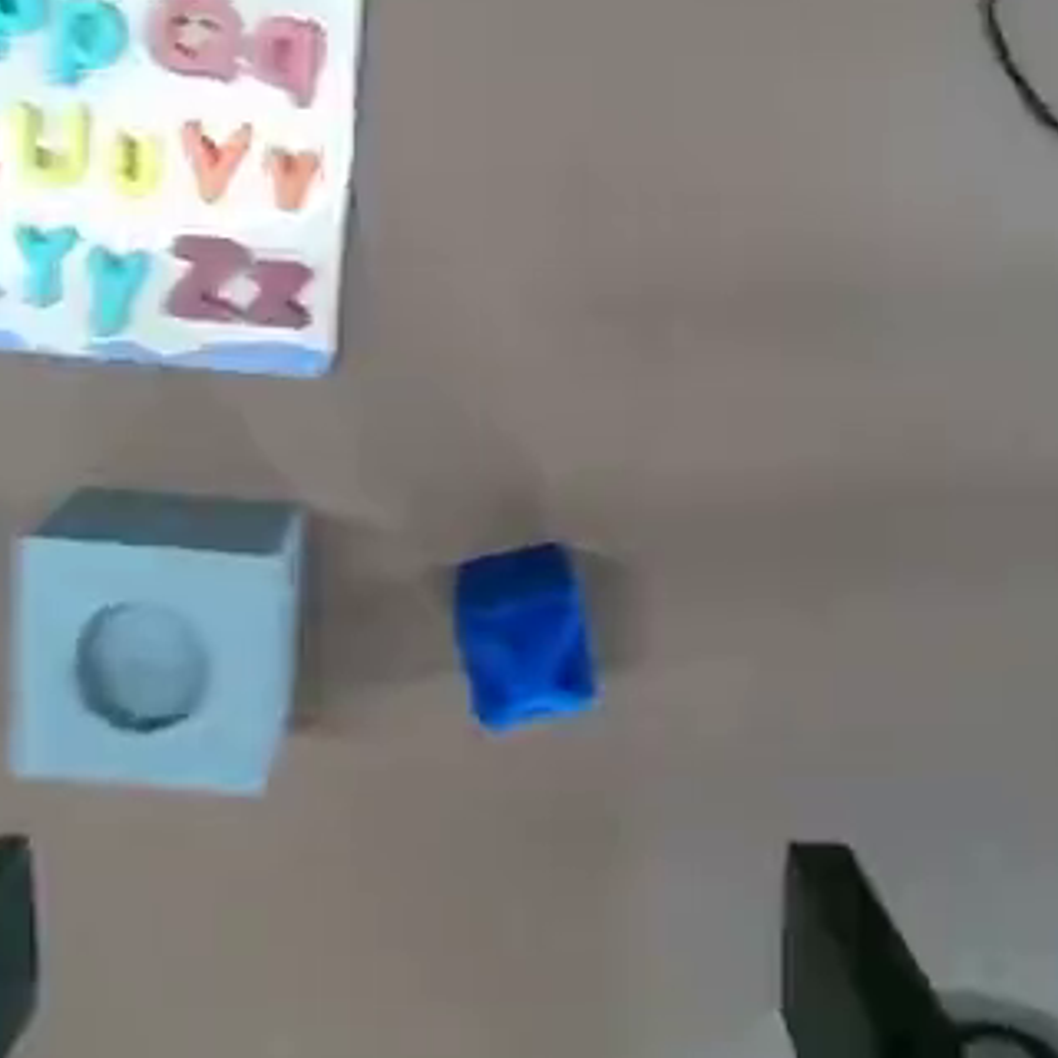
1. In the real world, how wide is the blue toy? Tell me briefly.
Probably around 4.9 centimetres.
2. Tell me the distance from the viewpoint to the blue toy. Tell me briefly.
Its depth is about 46.6 centimetres.
